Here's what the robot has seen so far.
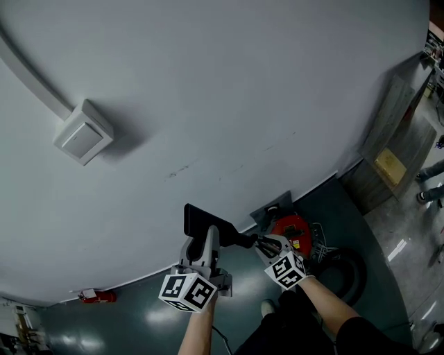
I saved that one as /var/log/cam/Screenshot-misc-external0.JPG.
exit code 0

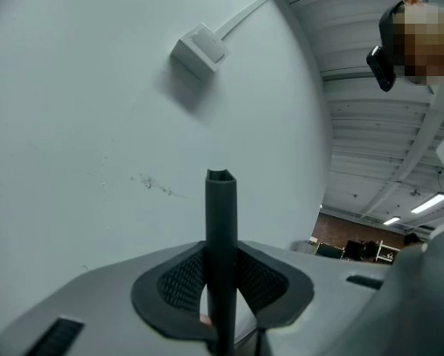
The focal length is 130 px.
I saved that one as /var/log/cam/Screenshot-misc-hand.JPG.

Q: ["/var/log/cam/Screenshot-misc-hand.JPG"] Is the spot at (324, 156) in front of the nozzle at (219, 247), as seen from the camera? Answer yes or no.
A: No.
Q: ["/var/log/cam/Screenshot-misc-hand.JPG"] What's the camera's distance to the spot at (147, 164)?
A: Approx. 204 mm.
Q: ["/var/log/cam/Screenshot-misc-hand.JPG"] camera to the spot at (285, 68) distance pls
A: Approx. 452 mm.
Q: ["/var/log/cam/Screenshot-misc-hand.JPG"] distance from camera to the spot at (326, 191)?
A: Approx. 3868 mm.
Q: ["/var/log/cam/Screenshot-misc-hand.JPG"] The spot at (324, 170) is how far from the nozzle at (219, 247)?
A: Approx. 1760 mm.
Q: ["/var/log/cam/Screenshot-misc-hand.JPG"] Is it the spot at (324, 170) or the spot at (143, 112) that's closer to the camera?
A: The spot at (143, 112).
